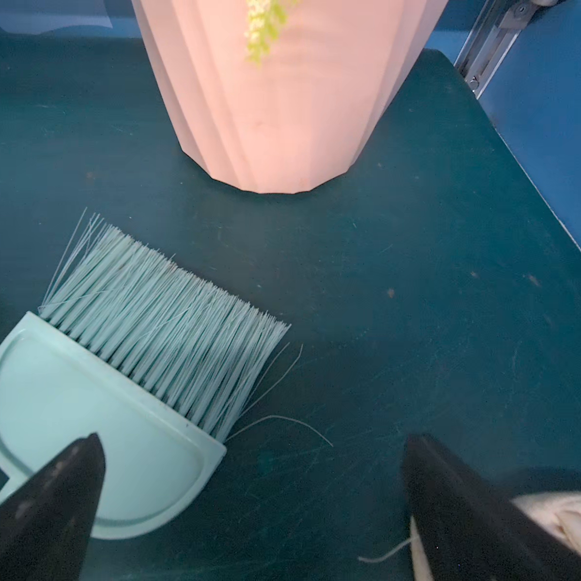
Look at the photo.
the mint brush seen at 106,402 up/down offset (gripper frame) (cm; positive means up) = -3.2
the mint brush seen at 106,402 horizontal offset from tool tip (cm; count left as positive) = +6.9
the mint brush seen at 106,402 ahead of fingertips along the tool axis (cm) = 4.9
